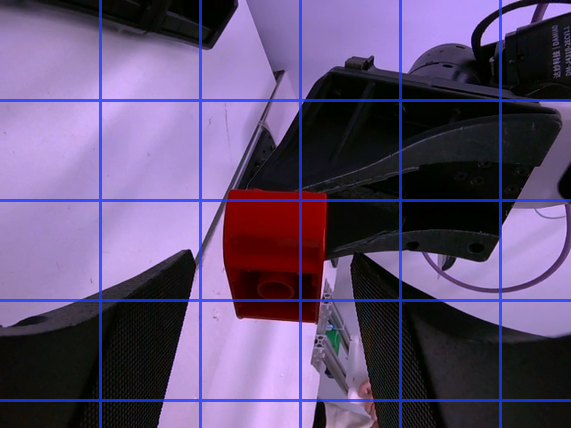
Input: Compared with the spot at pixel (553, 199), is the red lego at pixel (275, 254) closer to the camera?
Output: Yes
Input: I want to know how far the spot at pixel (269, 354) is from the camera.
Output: 637mm or so.
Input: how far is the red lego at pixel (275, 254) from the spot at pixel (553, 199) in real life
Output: Close to 152mm.
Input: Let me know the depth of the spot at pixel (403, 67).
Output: The depth is 691mm.
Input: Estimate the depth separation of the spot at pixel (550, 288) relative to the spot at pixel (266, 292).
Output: My estimate is 1108mm.
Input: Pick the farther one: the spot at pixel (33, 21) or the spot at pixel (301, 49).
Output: The spot at pixel (301, 49), I'd say.
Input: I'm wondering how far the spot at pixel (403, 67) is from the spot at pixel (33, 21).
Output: roughly 620mm
